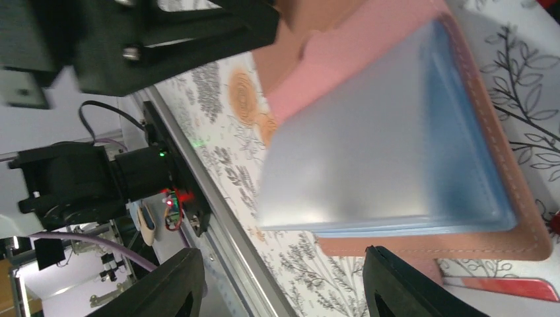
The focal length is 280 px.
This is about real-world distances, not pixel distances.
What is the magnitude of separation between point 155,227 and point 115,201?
13.83 inches

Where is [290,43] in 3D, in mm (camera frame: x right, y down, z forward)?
(5, -60, 144)

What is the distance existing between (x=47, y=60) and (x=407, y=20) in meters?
0.127

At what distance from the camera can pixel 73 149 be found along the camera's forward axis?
29.8 centimetres

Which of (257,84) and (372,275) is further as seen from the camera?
(257,84)

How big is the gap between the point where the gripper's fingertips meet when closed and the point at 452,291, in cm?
7.4

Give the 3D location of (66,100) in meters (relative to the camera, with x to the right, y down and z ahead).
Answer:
(-0.421, -0.118, 0.549)

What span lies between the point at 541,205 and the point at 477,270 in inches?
1.37

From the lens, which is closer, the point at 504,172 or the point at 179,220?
the point at 504,172

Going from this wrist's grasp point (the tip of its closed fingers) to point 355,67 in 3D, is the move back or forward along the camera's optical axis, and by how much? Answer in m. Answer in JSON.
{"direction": "forward", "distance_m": 0.026}

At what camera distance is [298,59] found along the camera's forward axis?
14.4cm

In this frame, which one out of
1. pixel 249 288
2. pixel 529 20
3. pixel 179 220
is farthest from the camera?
pixel 179 220

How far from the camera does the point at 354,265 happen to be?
0.524 feet

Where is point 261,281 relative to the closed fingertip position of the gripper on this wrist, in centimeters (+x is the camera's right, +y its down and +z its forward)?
(-2.1, 8.1, 17.5)

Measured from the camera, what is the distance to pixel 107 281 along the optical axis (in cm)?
303.2

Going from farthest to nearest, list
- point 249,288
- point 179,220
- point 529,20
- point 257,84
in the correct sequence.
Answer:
1. point 179,220
2. point 249,288
3. point 257,84
4. point 529,20

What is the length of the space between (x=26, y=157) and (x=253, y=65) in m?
0.254

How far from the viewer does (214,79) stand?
0.234 meters

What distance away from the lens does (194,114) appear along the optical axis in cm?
29.0

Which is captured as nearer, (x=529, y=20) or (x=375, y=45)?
(x=529, y=20)

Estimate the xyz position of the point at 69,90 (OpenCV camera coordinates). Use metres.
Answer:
(-0.406, -0.136, 0.539)

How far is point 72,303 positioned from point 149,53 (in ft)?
12.377

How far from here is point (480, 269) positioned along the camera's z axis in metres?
0.105

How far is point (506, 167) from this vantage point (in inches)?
3.43

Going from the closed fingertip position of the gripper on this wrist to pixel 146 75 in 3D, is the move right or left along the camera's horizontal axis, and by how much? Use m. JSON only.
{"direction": "left", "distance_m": 0.060}

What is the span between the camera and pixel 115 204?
0.309 meters

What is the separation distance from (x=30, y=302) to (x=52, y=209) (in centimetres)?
386.0
